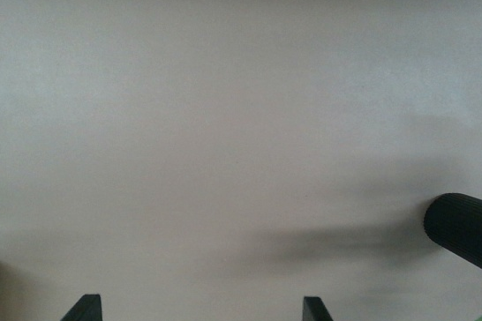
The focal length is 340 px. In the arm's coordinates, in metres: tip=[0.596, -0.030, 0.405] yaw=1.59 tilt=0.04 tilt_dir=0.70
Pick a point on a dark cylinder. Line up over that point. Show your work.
Dark cylinder: at (468, 226)
Going straight down, the gripper lands at: (212, 184)
Error right in the image ≈ 0.338 m
Error up in the image ≈ -0.049 m
Image right, in the arm's axes = (cos(yaw), sin(yaw)) = (cos(1.59), sin(1.59)) = (-0.019, 1.000)
Image up, in the arm's axes = (-sin(yaw), cos(yaw)) = (-1.000, -0.019)
Move = error right × image right + error up × image up = 0.338 × (-0.019, 1.000) + (-0.049) × (-1.000, -0.019) = (0.043, 0.339) m
New position = tip + move = (0.596, -0.030) + (0.043, 0.339) = (0.639, 0.309) m
Length of the move = √(0.043² + 0.339²) = 0.342 m
Already lined up (within 0.02 m)? 0.342 ≥ 0.02, so no
